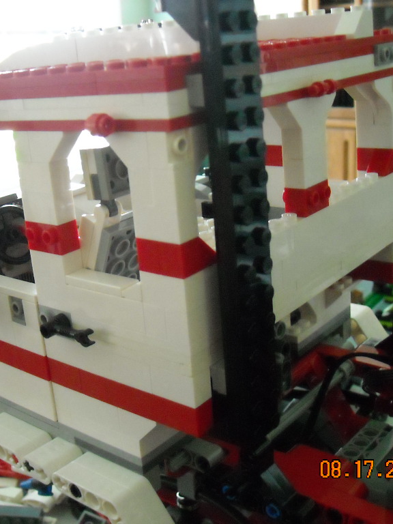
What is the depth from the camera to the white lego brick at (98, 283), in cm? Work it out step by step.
Edges: (66, 276), (139, 290)
True span across the view ≈ 2.3 cm
Apparent span = √((139 − 66)² + (290 − 276)²) = 74 px
Focal length ≈ 710 px
Depth = focal length × true span / apparent span = 710 × 2.3 / 74 = 22.1 cm
